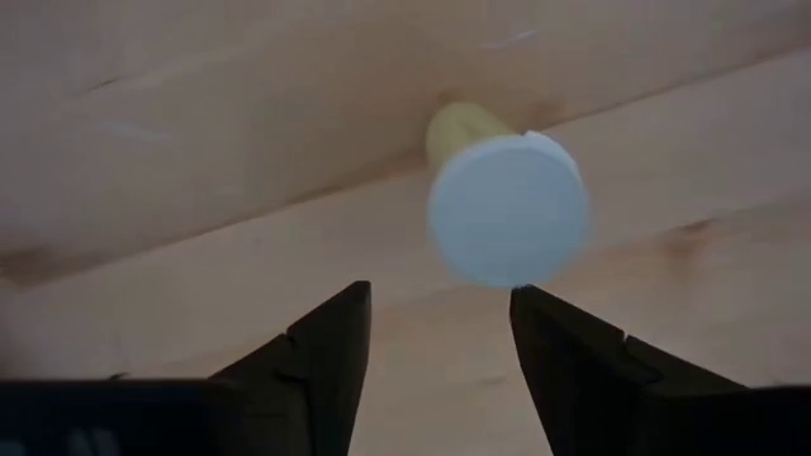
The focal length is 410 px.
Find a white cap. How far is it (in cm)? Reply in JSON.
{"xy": [508, 204], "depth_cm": 7.8}
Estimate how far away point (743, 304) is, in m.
0.169
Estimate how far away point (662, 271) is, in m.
0.160
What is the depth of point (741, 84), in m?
0.128
